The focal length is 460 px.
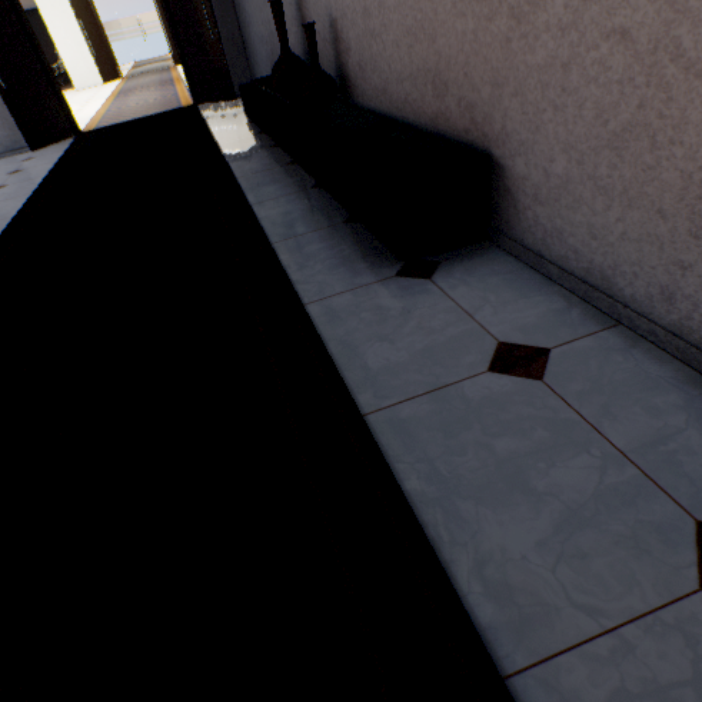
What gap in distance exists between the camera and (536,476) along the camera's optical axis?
3.79 feet

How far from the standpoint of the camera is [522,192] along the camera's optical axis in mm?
1884

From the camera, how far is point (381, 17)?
2573mm

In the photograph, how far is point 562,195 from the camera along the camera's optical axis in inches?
66.0

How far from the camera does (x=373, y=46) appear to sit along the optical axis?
2770mm

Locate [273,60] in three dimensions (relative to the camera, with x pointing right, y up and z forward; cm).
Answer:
(-91, 338, 546)

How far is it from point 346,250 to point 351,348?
0.83 meters

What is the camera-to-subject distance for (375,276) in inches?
82.6

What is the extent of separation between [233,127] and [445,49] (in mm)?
4081

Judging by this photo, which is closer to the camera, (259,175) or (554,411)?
(554,411)

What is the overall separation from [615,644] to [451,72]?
2.17 meters

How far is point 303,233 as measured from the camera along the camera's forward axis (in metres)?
2.62

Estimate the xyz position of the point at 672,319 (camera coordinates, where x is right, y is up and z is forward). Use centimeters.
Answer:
(95, 9, 140)

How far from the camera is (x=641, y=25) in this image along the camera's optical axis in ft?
4.04

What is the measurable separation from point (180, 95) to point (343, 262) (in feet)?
29.1

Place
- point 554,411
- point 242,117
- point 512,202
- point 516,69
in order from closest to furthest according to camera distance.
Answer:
point 554,411, point 516,69, point 512,202, point 242,117

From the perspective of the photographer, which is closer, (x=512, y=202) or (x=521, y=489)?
(x=521, y=489)

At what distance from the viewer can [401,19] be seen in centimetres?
237

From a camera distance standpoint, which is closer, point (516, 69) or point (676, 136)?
point (676, 136)

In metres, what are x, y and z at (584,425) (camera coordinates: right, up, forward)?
(0.63, -0.21, 1.26)

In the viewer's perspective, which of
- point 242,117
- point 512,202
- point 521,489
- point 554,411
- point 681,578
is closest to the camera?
point 681,578

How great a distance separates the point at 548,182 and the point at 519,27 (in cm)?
52

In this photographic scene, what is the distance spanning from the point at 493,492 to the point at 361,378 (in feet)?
1.93
